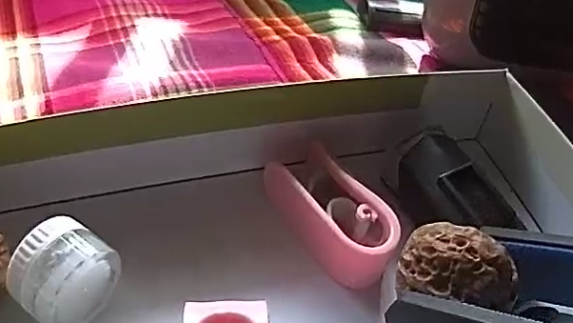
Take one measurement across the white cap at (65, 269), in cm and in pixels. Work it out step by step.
Real size ≈ 2.7 cm
Endpoints: (28, 315), (95, 234)
Apparent size = √((95 − 28)² + (315 − 234)²) = 105 px
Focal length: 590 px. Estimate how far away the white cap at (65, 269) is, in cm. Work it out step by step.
Distance = focal length × real size ÷ apparent size = 590 × 2.7 ÷ 105 = 15.2 cm
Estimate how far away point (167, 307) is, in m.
0.16
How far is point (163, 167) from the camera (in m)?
0.18
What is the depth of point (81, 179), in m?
0.18
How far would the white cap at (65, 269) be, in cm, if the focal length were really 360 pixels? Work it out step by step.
Distance = focal length × real size ÷ apparent size = 360 × 2.7 ÷ 105 = 9.3 cm
